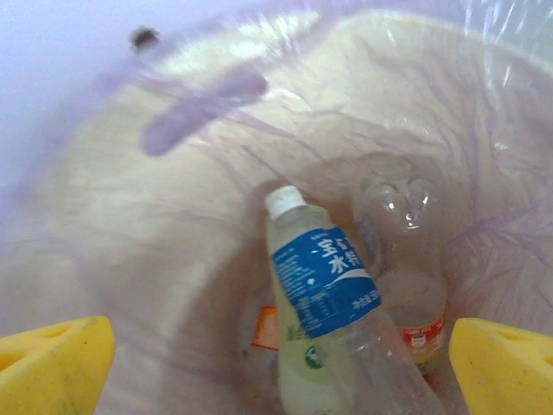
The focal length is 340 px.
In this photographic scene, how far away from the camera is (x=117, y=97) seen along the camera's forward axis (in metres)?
0.196

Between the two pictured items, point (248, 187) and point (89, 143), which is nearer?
point (89, 143)

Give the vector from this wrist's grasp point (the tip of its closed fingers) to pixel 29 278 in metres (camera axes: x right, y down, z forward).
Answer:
(-0.121, 0.005, 0.068)

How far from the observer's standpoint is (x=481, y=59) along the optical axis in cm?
16.2

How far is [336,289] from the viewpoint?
23.2 cm

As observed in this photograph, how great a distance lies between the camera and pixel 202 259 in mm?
321

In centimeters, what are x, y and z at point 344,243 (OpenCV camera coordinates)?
(5.1, 2.7, 25.5)

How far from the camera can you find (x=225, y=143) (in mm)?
270

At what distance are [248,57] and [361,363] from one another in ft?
0.705

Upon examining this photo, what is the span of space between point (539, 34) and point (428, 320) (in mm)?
197

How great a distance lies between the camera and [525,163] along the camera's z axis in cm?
16.7

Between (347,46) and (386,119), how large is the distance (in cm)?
6.1

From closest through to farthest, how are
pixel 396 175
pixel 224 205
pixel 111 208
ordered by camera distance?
pixel 111 208
pixel 396 175
pixel 224 205

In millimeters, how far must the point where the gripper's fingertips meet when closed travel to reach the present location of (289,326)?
201

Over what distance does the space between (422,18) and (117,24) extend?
0.250m

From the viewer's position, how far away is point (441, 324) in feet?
0.865

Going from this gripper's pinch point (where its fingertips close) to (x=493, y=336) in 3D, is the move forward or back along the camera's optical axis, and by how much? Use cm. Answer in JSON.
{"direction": "back", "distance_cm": 1.9}

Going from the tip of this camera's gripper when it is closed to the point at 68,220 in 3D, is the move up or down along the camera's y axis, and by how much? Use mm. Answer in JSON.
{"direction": "up", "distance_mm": 23}

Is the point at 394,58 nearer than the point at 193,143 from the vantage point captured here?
Yes

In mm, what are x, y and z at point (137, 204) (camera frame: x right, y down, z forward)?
(-97, -2, 237)

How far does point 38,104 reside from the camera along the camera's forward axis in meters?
0.305

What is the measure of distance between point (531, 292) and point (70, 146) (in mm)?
267

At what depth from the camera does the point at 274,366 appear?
0.341 m

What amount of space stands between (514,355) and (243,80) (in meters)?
0.214

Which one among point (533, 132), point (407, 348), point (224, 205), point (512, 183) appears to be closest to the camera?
point (533, 132)

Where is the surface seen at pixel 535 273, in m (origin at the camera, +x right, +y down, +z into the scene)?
(0.140, 0.036, 0.182)

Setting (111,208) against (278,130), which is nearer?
(111,208)
